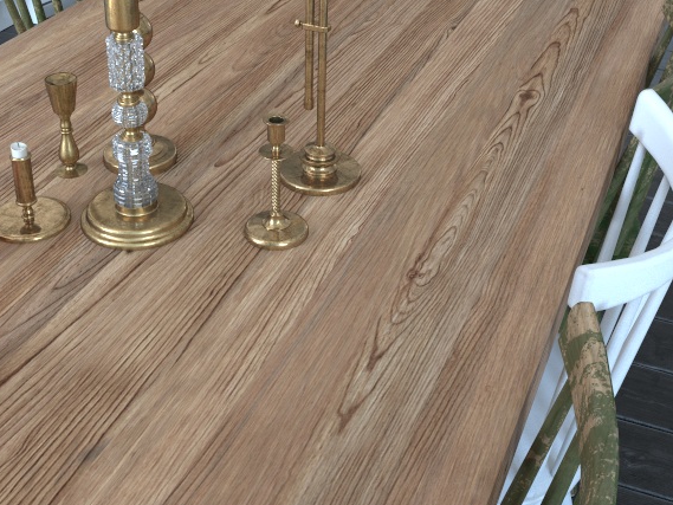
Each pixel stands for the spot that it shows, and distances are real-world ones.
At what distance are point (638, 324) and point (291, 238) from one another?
422 millimetres

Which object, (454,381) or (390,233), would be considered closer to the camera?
(454,381)

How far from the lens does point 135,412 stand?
1.04 meters

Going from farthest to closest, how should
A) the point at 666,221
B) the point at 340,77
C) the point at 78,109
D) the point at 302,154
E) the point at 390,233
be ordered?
the point at 666,221 > the point at 340,77 > the point at 78,109 > the point at 302,154 > the point at 390,233

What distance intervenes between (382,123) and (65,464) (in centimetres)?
75

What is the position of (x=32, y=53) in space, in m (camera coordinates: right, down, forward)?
(-0.50, -0.33, 1.71)

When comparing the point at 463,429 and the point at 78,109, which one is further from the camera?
the point at 78,109

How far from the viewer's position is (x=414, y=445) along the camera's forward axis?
101 cm

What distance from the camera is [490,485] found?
3.17ft

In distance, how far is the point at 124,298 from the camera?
3.90 ft

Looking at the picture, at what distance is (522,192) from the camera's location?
54.7 inches

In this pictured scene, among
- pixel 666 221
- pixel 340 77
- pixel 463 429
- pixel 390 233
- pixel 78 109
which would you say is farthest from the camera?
pixel 666 221

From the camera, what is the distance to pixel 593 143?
150cm

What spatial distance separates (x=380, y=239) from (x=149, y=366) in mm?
342

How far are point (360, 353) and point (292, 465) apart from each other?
0.56ft

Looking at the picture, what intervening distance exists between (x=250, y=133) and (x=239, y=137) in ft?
0.07

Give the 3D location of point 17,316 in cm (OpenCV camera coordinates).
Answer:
(-35, 7, 116)

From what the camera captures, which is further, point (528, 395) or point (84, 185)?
point (84, 185)

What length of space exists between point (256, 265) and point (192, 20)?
768 millimetres

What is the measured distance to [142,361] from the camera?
1102 millimetres

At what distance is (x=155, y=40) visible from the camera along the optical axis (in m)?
1.78

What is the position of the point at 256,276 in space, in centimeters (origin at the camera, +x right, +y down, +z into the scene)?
(-9, 3, 123)

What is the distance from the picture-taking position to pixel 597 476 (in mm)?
853
